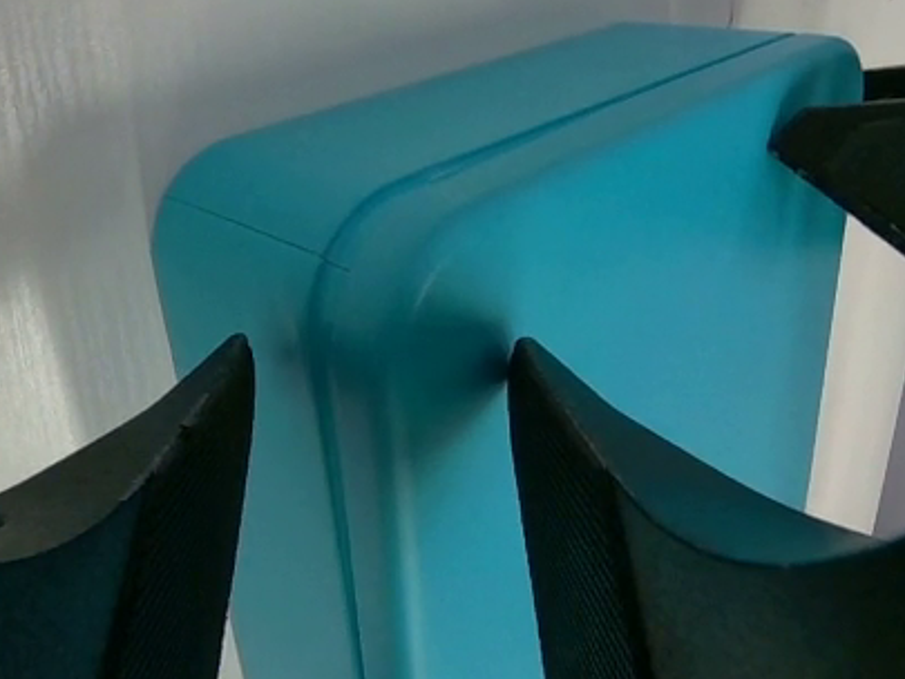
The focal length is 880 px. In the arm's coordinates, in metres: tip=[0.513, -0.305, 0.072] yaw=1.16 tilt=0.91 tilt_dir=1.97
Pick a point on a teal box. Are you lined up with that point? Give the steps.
Teal box: pixel (582, 195)
Spot straight below the gripper: (378, 362)
Offset right in the image ≈ 0.037 m
Offset up in the image ≈ 0.026 m
Image right, in the arm's axes = (cos(yaw), sin(yaw)) = (cos(1.16), sin(1.16)) = (0.399, 0.917)
Image up, in the arm's axes = (-sin(yaw), cos(yaw)) = (-0.917, 0.399)
Move = offset right · image right + offset up · image up = 0.037 · (0.399, 0.917) + 0.026 · (-0.917, 0.399) = (-0.009, 0.044) m
New position = tip + move = (0.513, -0.305) + (-0.009, 0.044) = (0.504, -0.261) m
Distance to move = √((-0.009)² + 0.044²) = 0.045 m
Lined up (within 0.02 m)? 0.045 ≥ 0.02, so no
